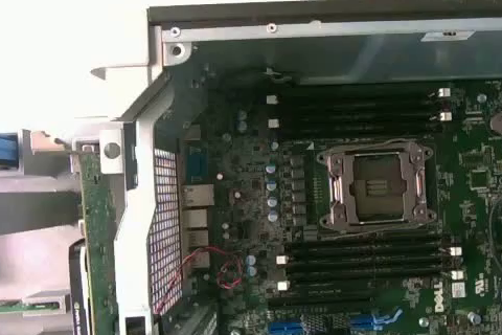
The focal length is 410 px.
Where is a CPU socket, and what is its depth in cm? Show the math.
Pixel: (377, 179)
Edge pixels: (330, 189), (424, 184)
Apparent size = sqrt((424 - 330)^2 + (189 - 184)^2) = 94 px
Actual size: about 8.2 cm
Distance from the camera = focal length * actual size / apparent size = 410 * 8.2 / 94 = 35.8 cm
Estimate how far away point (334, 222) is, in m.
0.357
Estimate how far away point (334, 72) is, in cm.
33.8
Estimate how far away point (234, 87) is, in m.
0.346
